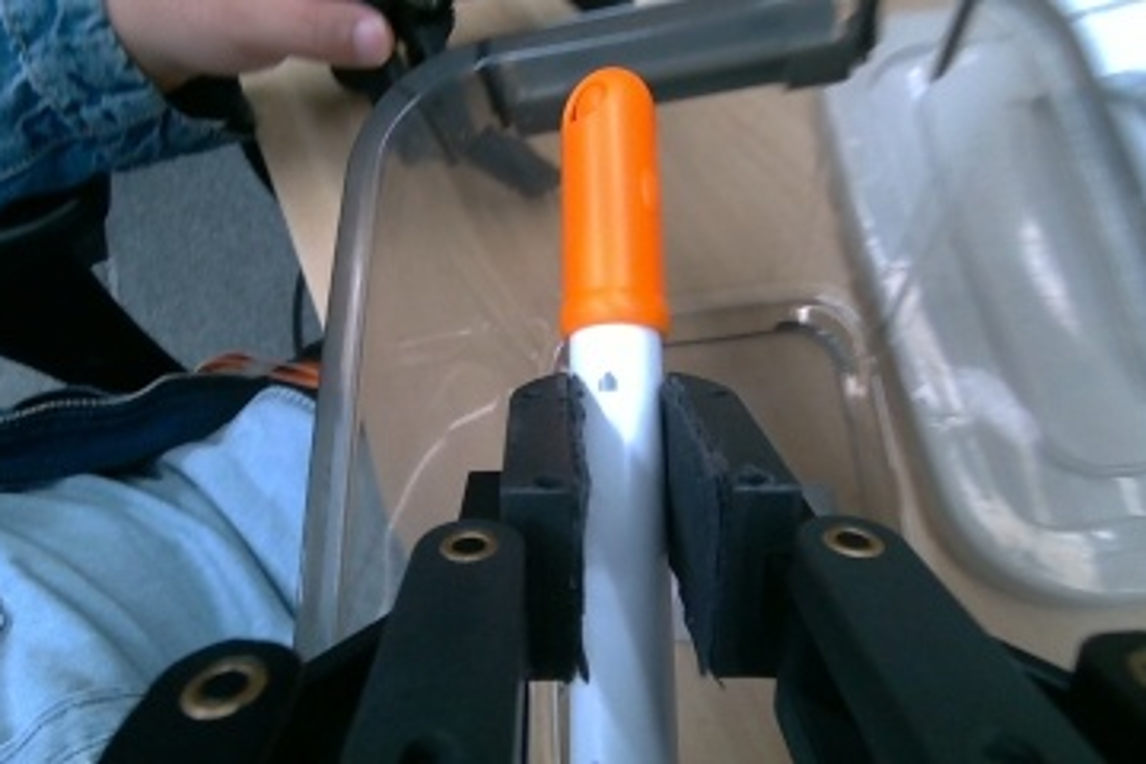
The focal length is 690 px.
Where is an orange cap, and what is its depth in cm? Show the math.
Position in the image: (609, 151)
Endpoints: (565, 202), (657, 202)
Span in the image = 657 - 565 = 92 px
Actual span: about 1.6 cm
Distance = focal length * actual span / span in the image = 690 * 1.6 / 92 = 12.0 cm
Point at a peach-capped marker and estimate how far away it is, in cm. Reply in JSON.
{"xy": [612, 307], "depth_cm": 10.9}
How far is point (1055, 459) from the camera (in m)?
0.220
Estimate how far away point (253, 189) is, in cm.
122.1
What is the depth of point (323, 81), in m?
0.364
